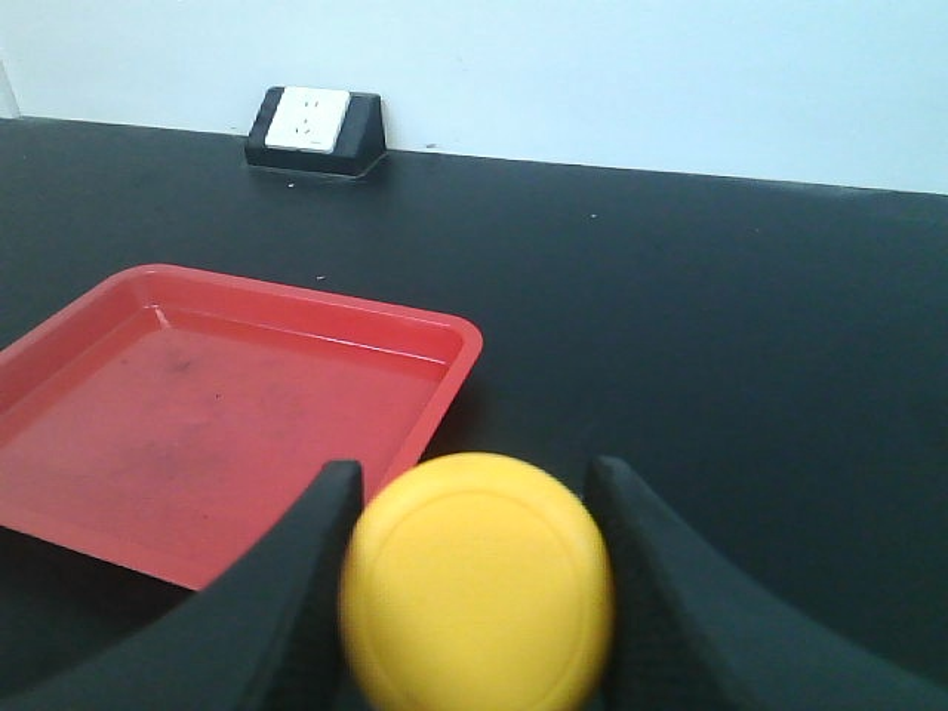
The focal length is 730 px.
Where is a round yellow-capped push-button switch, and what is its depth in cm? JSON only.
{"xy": [476, 593], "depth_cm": 8.4}
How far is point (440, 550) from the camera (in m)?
0.088
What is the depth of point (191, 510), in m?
0.445
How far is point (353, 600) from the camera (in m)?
0.091
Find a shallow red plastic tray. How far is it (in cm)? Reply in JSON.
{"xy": [175, 406], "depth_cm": 52.5}
